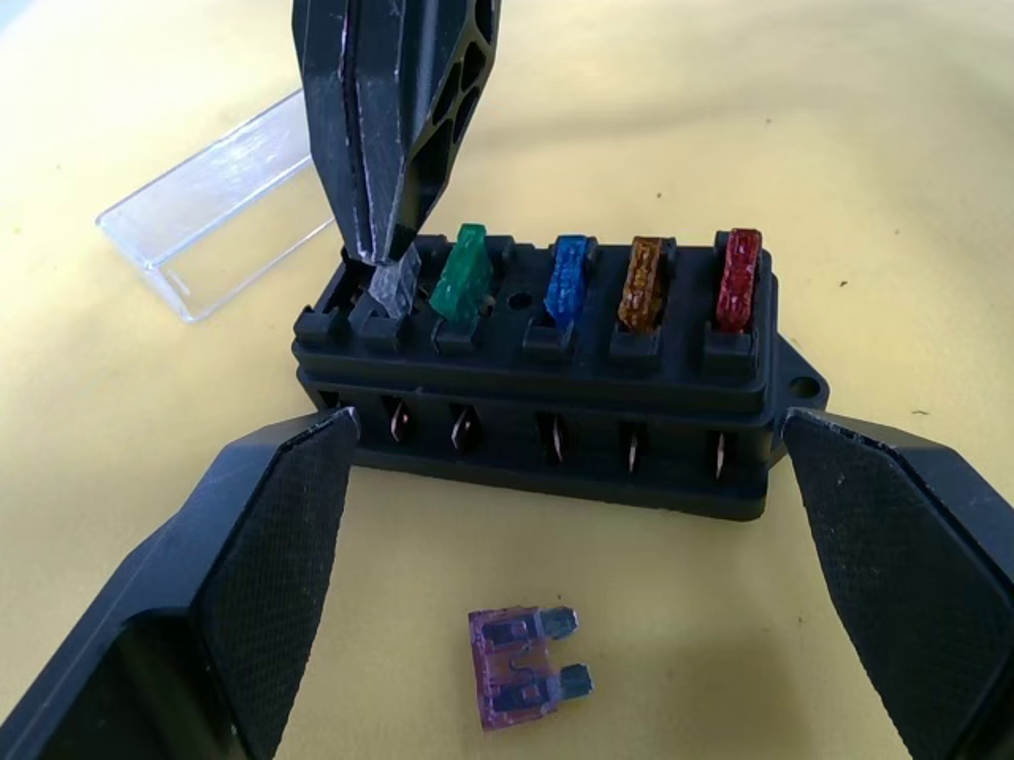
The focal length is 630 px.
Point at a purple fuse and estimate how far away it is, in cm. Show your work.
Location: (523, 665)
Edges: (521, 608), (539, 718)
Apparent size = √((539 − 521)² + (718 − 608)²) = 111 px
True size ≈ 1.7 cm
Distance = focal length × true size ÷ apparent size = 630 × 1.7 ÷ 111 = 9.6 cm
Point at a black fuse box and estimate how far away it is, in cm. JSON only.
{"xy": [547, 382], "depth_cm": 11.1}
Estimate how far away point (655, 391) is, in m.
0.11
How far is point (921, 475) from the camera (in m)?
0.07
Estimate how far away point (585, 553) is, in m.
0.12
